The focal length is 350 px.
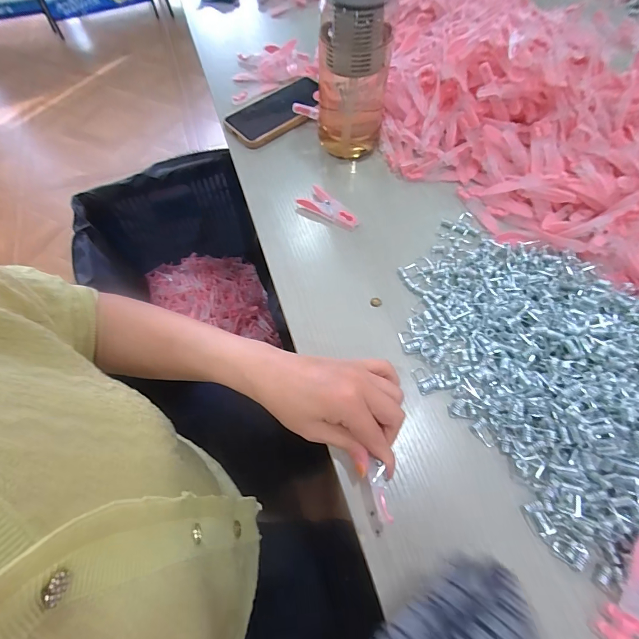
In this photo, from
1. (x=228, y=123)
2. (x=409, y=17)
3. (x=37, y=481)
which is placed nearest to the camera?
(x=37, y=481)

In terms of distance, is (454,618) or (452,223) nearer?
(454,618)

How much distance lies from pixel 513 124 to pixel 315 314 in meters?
0.335

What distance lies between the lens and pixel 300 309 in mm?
374

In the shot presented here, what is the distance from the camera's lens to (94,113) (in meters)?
1.728

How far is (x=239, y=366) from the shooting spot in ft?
0.958

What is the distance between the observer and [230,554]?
0.295 m

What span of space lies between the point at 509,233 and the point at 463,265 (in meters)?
0.067

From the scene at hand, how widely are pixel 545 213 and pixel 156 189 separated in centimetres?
97.7

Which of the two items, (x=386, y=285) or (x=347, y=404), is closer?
(x=347, y=404)

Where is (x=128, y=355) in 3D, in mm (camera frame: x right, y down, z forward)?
(-178, 35, 320)

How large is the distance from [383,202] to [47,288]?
14.39 inches

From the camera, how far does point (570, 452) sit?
279 mm

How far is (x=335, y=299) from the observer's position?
37.7 centimetres

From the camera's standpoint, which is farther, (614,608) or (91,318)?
(91,318)

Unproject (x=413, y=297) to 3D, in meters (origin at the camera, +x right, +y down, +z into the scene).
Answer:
(0.099, -0.021, 0.372)

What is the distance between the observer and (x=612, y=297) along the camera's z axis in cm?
34.3

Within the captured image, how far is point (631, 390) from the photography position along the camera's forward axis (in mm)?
282

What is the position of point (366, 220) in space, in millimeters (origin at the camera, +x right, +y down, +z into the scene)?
(56, -118, 429)

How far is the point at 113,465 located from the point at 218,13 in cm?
84.9

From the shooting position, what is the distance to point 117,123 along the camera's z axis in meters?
1.718

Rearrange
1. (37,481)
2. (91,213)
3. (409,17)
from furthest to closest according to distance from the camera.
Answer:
(91,213) > (409,17) > (37,481)

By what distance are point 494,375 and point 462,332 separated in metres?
0.049
